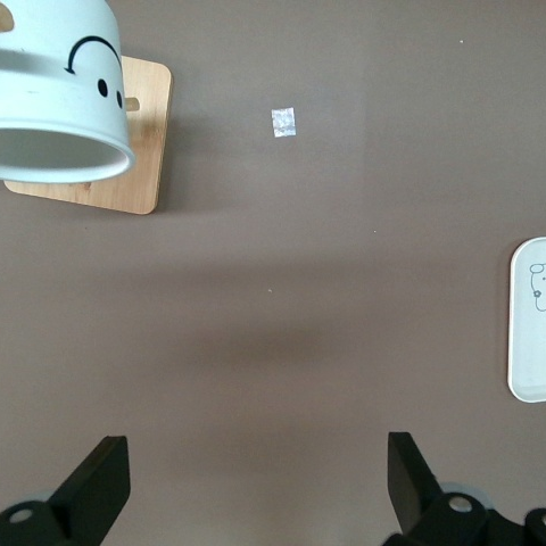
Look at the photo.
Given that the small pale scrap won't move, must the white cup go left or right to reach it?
Right.
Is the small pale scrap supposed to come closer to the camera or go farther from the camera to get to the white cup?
Closer.
